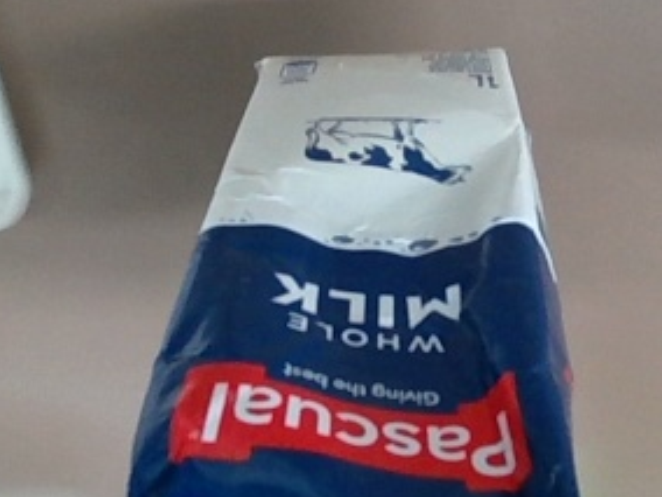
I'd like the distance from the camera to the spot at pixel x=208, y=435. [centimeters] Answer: 13.0 centimeters
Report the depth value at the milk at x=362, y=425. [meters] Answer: 0.134 meters
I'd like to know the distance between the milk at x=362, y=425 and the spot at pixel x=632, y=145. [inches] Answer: 13.4 inches
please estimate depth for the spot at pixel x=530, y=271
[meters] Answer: 0.164 meters
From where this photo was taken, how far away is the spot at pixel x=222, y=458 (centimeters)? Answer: 12.7 centimeters
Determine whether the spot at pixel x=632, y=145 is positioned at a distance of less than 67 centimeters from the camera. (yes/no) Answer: yes
